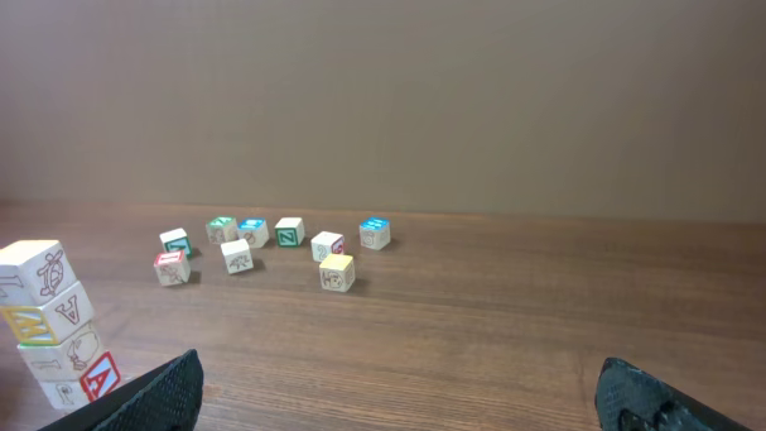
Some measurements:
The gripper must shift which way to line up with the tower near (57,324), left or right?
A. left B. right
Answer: A
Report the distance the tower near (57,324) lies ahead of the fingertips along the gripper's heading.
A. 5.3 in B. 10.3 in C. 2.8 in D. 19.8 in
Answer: A
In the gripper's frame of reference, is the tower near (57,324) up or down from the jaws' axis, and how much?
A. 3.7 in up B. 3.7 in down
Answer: B
